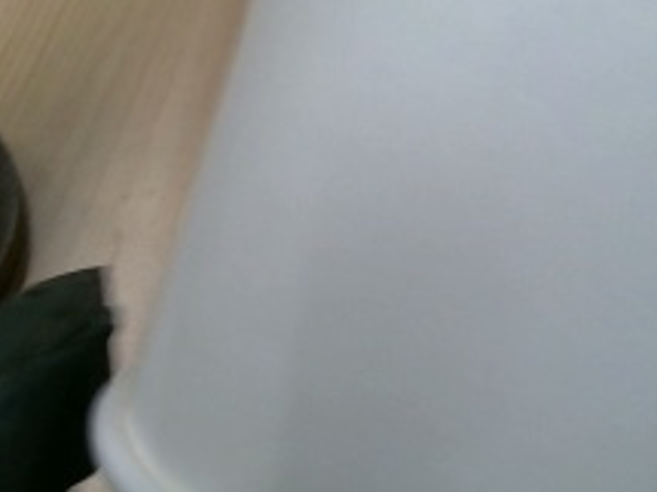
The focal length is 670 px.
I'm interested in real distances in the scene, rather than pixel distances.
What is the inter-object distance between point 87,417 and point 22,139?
0.17 meters

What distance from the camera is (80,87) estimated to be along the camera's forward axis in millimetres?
229

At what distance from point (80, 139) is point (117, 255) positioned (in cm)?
4.7

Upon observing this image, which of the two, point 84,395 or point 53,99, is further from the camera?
point 53,99

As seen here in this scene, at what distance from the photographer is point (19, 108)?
0.724 ft

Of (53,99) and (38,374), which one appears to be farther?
(53,99)

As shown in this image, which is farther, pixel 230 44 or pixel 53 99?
pixel 230 44

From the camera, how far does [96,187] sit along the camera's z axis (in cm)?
20.8

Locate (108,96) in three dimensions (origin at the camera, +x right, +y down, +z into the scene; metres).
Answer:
(-0.075, -0.051, 0.229)

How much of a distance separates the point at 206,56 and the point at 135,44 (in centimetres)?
2.5

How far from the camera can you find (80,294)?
0.08 meters

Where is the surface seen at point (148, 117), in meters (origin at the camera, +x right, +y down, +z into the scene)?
(-0.061, -0.043, 0.225)

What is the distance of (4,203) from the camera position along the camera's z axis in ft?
0.62

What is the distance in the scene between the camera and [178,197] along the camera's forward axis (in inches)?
8.26

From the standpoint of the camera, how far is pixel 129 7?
253 mm

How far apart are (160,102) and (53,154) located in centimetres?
4.0

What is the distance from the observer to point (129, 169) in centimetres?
21.3
